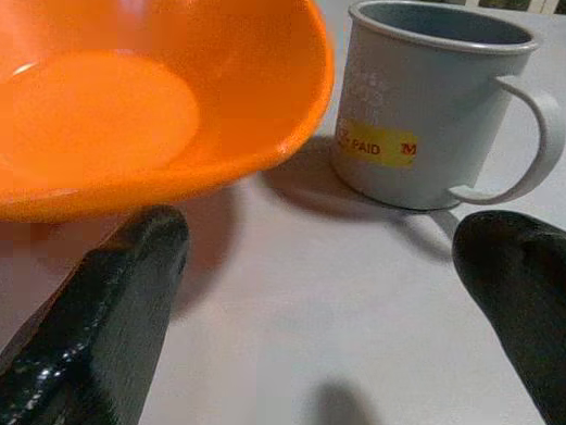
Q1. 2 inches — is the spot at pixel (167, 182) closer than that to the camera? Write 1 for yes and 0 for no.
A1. 0

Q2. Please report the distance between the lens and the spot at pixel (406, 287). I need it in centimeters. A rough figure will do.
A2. The spot at pixel (406, 287) is at a depth of 16 centimeters.

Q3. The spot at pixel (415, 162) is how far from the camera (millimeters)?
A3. The estimated depth of the spot at pixel (415, 162) from the camera is 188 millimeters.

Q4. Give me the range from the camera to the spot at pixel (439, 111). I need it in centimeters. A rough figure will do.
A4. The camera sees the spot at pixel (439, 111) at a depth of 17 centimeters.

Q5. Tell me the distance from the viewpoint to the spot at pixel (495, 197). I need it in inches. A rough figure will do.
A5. From where the picture was taken, the spot at pixel (495, 197) is about 7 inches away.

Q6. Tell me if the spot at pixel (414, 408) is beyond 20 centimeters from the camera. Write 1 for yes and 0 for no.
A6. 0

